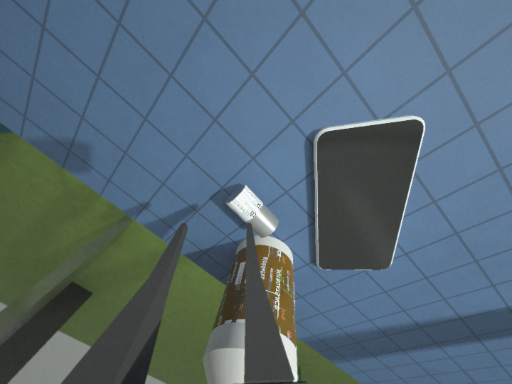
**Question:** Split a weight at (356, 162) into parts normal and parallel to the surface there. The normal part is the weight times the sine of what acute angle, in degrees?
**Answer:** 90

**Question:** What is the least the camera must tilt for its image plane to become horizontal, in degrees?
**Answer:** 30

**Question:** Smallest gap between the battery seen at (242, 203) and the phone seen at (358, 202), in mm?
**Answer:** 36

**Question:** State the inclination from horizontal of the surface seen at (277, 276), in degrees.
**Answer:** 90

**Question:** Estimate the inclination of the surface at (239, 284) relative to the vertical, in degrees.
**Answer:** 0

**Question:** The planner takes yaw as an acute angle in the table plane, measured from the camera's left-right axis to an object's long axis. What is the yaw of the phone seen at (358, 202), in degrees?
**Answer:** 80

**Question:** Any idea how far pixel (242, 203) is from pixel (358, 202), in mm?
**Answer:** 104

